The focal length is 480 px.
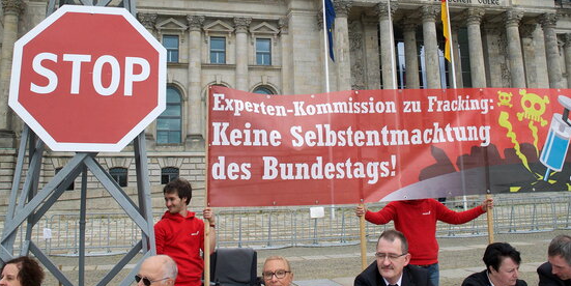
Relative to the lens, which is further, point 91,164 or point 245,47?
point 245,47

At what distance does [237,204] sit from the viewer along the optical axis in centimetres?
549

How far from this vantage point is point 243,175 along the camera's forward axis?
549 centimetres

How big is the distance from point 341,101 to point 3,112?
3080 cm

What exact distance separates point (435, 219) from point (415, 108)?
58.7 inches

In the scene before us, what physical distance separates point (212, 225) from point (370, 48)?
34.0 metres

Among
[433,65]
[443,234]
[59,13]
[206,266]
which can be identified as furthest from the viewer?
[433,65]

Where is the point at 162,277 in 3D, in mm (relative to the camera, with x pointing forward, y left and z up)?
(3728, 941, -1021)

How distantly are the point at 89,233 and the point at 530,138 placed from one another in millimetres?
14732

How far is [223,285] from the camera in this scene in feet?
18.3

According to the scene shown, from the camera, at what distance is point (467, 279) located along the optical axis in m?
4.80

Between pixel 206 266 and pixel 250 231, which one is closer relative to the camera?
pixel 206 266

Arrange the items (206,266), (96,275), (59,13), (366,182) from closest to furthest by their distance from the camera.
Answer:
1. (59,13)
2. (206,266)
3. (366,182)
4. (96,275)

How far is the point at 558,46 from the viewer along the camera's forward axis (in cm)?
4257

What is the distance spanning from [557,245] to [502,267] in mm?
787

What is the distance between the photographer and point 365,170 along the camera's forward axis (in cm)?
605

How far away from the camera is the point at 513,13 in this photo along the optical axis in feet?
121

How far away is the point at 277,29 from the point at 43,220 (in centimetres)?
2311

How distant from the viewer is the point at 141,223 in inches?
153

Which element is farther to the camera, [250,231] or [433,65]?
[433,65]

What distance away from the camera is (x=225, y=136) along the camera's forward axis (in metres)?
5.48

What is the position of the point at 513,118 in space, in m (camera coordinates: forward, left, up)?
(6.51, -3.04, 0.33)

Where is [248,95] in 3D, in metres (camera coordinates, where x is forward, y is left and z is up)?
(5.61, 0.43, 0.55)
